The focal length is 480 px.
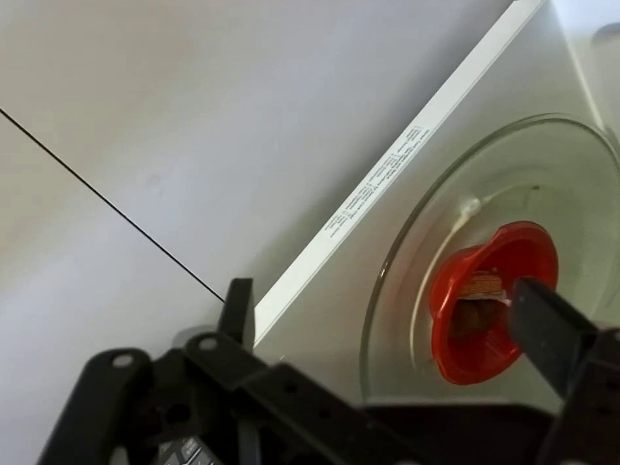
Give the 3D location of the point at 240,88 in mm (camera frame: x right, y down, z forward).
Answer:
(-53, -110, 363)

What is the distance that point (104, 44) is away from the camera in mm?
309

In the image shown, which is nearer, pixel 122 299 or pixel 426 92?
pixel 122 299

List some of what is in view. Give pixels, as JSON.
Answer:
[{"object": "glass turntable", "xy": [397, 257]}]

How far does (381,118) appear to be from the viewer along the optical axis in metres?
0.436

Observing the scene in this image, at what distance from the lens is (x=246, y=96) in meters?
0.368

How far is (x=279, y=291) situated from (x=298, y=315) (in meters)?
0.026

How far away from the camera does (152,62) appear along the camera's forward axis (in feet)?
1.073

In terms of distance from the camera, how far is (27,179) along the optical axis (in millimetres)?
313

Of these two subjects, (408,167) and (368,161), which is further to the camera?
(368,161)

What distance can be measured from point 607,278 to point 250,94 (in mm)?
482

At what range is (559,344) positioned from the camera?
133 mm

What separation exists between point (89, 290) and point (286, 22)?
25.3cm

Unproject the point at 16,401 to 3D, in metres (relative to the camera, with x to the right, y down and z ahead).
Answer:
(-0.223, 0.128, 0.356)

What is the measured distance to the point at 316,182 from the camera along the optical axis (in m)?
0.425

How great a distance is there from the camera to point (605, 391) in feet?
0.300

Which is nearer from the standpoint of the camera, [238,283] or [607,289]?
[238,283]

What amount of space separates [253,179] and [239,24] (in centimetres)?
11.7
